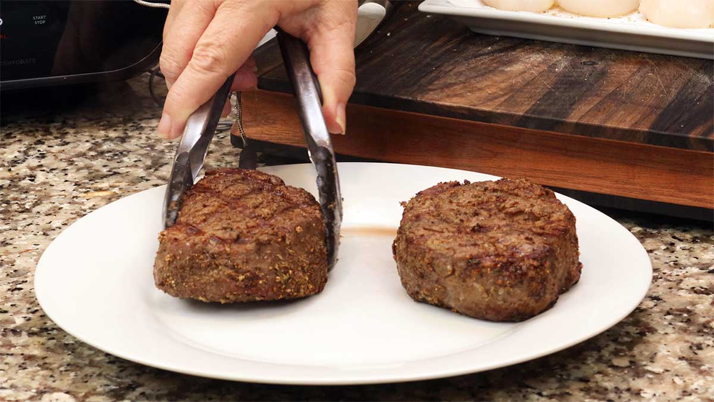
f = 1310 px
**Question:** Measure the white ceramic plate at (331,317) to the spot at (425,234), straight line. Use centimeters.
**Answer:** 5.5cm

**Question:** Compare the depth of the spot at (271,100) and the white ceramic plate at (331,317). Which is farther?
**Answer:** The spot at (271,100)

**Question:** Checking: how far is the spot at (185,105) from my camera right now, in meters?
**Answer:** 0.635m

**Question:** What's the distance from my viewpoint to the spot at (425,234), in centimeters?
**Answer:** 57.0cm

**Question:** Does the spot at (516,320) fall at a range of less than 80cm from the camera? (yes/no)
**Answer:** Yes

